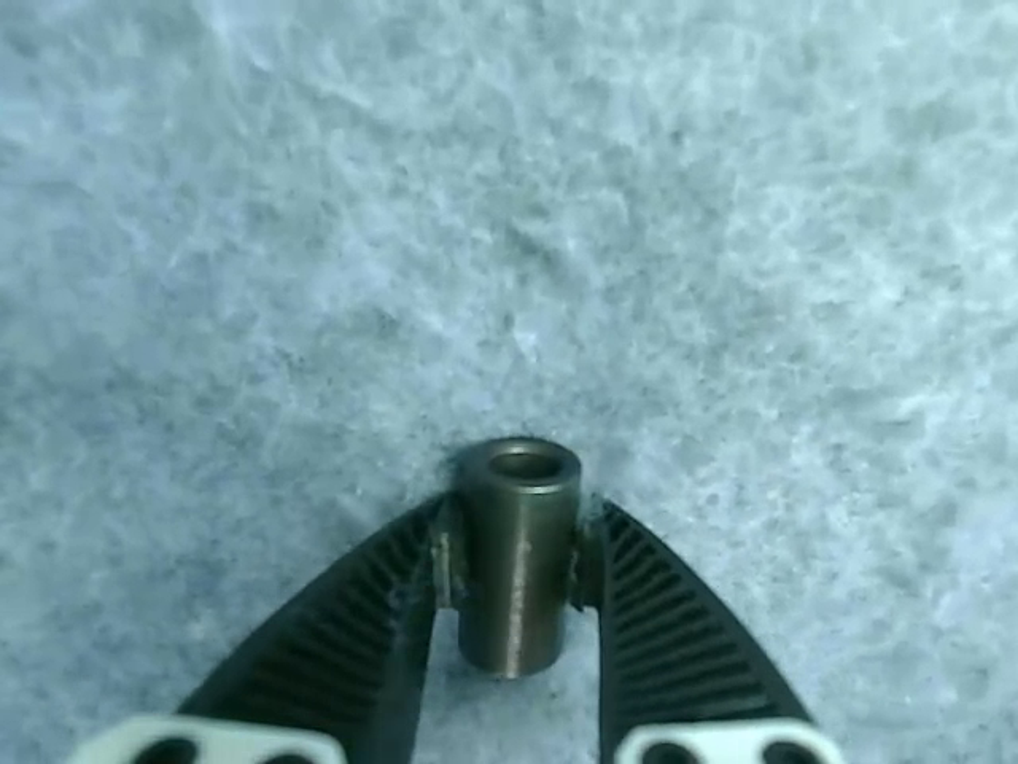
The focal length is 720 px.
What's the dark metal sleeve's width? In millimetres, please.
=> 17 millimeters
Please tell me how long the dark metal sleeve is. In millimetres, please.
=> 38 millimeters
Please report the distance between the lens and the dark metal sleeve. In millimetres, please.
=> 108 millimeters
